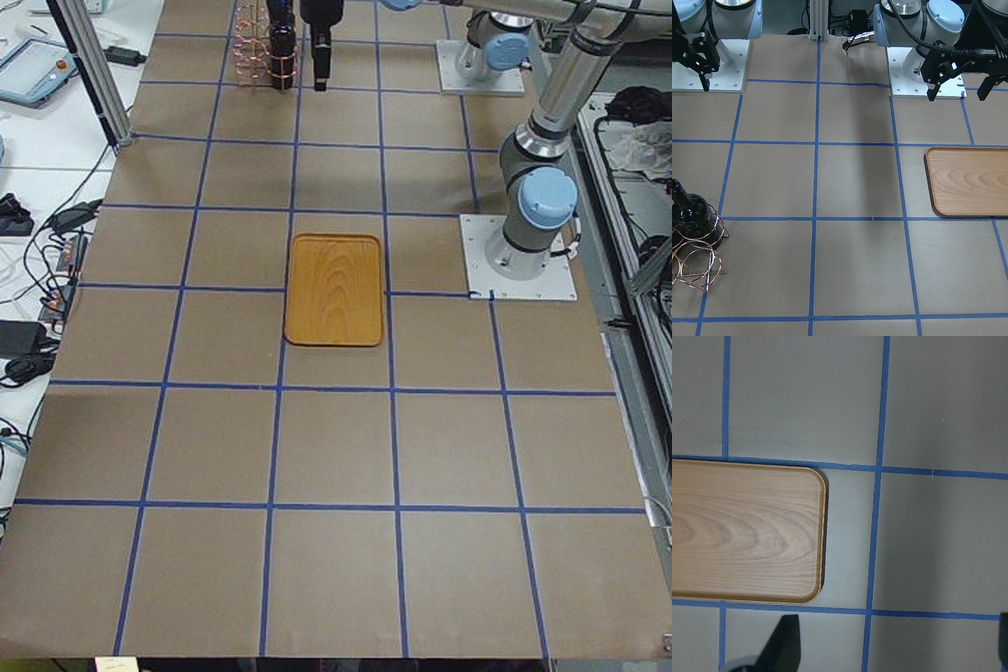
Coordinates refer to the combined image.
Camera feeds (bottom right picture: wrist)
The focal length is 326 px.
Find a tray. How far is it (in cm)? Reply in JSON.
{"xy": [730, 532], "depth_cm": 52.3}
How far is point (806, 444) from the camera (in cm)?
51.3
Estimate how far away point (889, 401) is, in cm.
51.0
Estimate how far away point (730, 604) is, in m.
0.538
